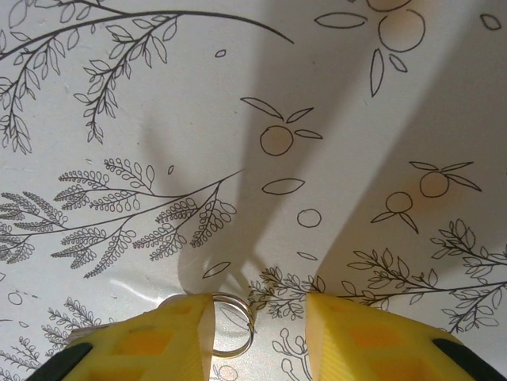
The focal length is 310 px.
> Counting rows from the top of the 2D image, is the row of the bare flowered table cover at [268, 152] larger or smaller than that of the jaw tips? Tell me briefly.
The row number is smaller for the bare flowered table cover at [268, 152].
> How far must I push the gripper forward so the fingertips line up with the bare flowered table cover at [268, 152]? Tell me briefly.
0.9 centimetres ahead.
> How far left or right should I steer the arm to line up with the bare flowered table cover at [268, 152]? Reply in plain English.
Roughly 0.2 centimetres right for the bare flowered table cover at [268, 152].
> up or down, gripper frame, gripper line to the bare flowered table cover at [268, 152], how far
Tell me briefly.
Target offset 4.6 centimetres up.
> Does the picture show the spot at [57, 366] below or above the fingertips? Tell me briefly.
The spot at [57, 366] appears below the fingertips in the picture.
